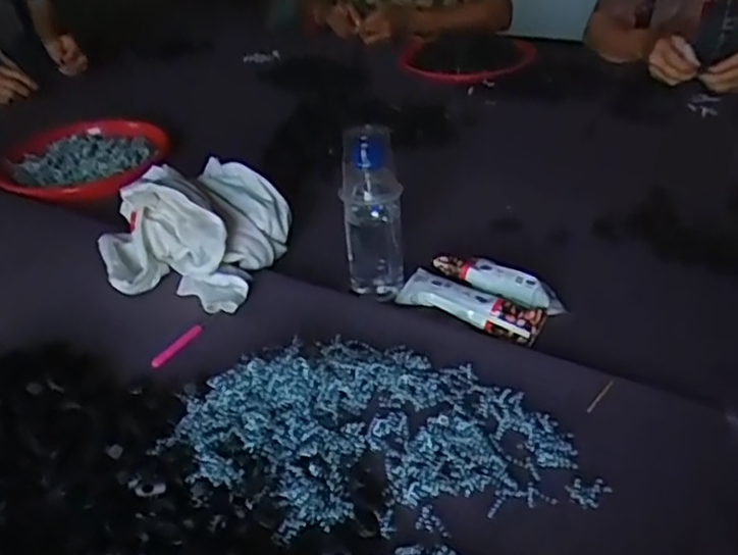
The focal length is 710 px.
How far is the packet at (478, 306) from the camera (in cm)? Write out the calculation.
Endpoints: (404, 284), (541, 329)
Physical size ≈ 14.6 cm
Apparent size = √((541 - 404)² + (329 - 284)²) = 144 px
Distance = focal length × physical size / apparent size = 710 × 14.6 / 144 = 72.0 cm
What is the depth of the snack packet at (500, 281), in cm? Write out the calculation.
Endpoints: (433, 260), (566, 310)
Physical size ≈ 14.9 cm
Apparent size = √((566 - 433)² + (310 - 260)²) = 142 px
Distance = focal length × physical size / apparent size = 710 × 14.9 / 142 = 74.5 cm
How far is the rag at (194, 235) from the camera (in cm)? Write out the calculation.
Endpoints: (97, 240), (287, 240)
Physical size ≈ 21.4 cm
Apparent size = 287 - 97 = 190 px
Distance = focal length × physical size / apparent size = 710 × 21.4 / 190 = 80.0 cm
